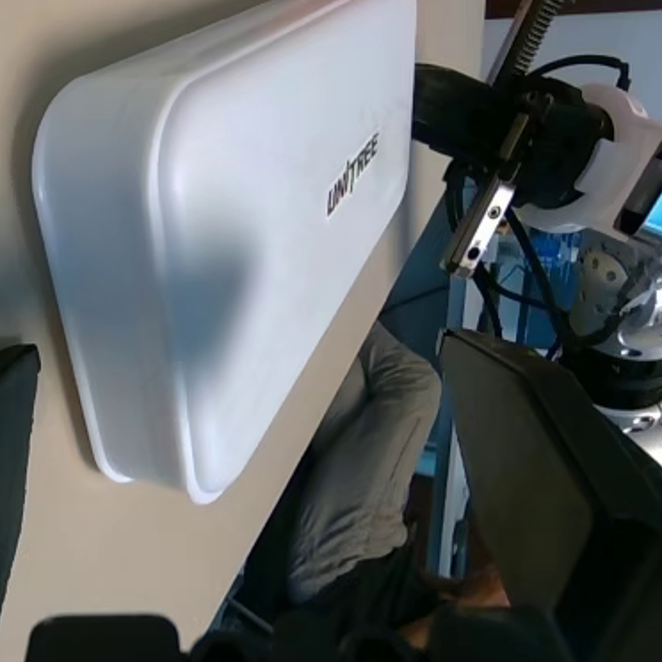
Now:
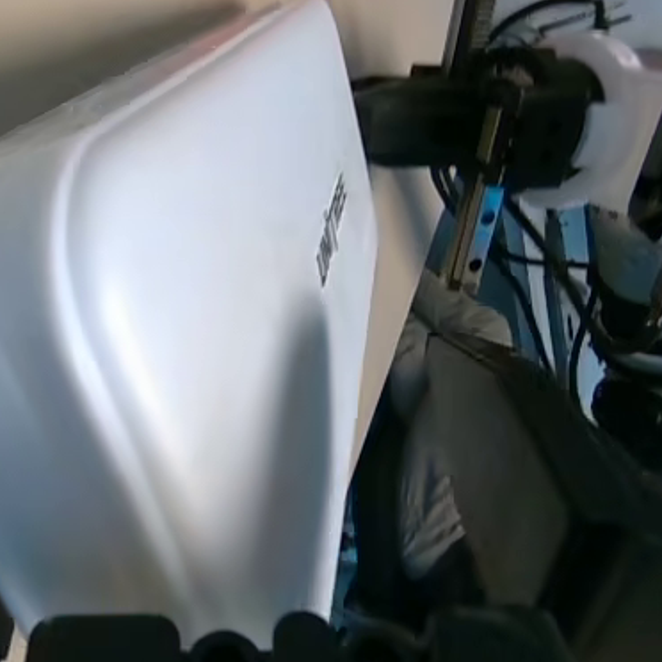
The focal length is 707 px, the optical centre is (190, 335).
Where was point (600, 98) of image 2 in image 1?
[610, 136]
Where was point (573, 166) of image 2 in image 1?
[575, 189]
